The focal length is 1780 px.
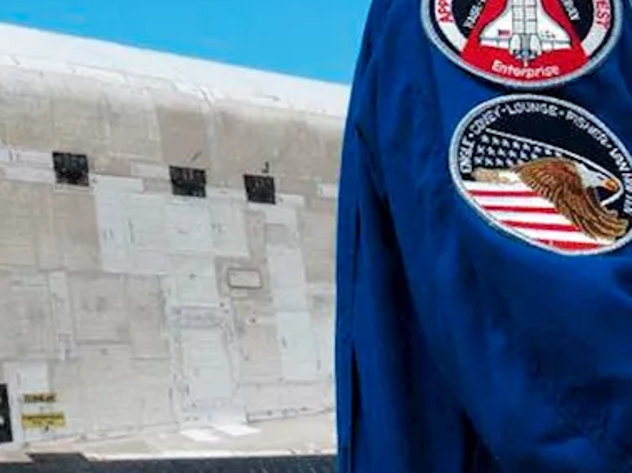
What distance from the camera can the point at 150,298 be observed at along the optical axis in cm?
768

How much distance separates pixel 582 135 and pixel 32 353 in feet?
19.8

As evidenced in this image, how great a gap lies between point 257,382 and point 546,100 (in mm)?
6859

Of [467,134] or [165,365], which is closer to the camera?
[467,134]

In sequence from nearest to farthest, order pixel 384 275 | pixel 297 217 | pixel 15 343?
pixel 384 275 < pixel 15 343 < pixel 297 217

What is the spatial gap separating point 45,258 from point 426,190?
6084 mm

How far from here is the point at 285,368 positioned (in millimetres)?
8288

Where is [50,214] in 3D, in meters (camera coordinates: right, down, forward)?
(-1.09, -0.09, 7.32)

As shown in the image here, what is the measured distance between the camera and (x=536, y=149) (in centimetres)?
129

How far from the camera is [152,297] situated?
769 cm

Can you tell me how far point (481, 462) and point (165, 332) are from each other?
6.40m

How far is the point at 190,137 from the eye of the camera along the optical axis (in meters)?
8.05

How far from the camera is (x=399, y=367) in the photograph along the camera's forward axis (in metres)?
1.44

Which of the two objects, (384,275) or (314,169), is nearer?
(384,275)

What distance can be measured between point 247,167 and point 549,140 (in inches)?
277

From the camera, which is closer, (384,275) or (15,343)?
(384,275)

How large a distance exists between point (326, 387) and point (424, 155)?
282 inches

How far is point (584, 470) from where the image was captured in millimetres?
1203

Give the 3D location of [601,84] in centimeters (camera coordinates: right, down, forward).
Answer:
(21, -11, 134)

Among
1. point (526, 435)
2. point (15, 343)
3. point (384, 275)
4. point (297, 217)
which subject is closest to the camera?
point (526, 435)

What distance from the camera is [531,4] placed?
1.34 m

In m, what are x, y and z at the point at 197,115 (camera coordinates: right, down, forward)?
(-0.54, -0.55, 8.12)

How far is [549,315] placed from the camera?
122 centimetres
